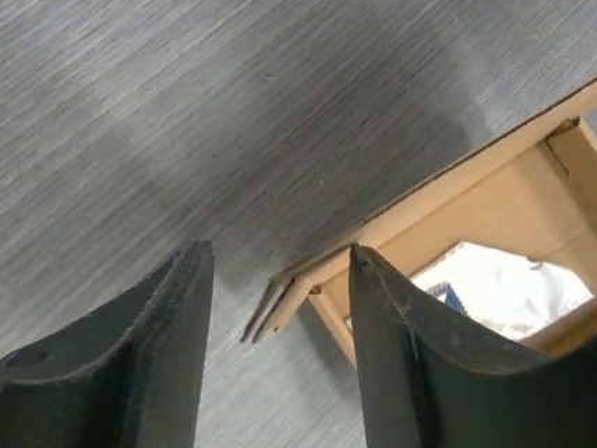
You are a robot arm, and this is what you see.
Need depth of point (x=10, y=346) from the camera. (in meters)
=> 0.201 m
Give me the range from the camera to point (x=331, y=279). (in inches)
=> 9.2 in
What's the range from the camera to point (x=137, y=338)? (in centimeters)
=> 8.2 cm
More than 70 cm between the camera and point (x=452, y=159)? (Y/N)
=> N
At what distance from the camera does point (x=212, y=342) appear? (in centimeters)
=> 23.3 cm
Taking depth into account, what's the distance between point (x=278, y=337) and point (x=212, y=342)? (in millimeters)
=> 29 mm
